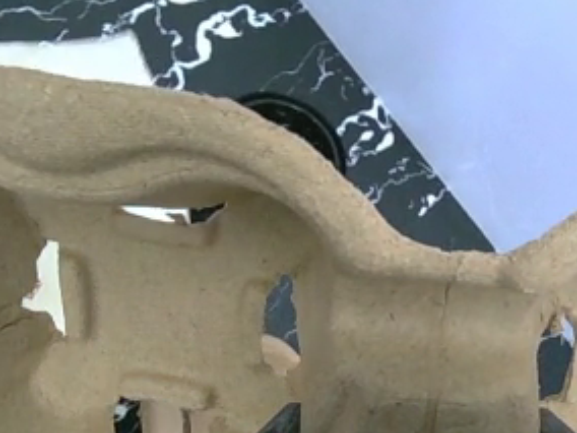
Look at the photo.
Could you work out the distance between the pulp cup carrier at <419, 326> and the point at <445, 377>? -> They're about 9 mm apart.
In this picture, how far from the camera is the point at <445, 377>? -> 113 mm.
Pick the farther one: the point at <153, 326> or the pulp cup carrier at <419, 326>. -> My answer is the point at <153, 326>.
Any idea how far the point at <23, 303> is from the point at <393, 139>? -> It's about 560 mm.
distance camera the point at <393, 139> -> I'd estimate 705 mm.
The point at <171, 131> is how far from the camera? -> Somewhere near 107 mm.
Which one is closer up, the point at <23, 303> or the point at <206, 183>? -> Going with the point at <206, 183>.
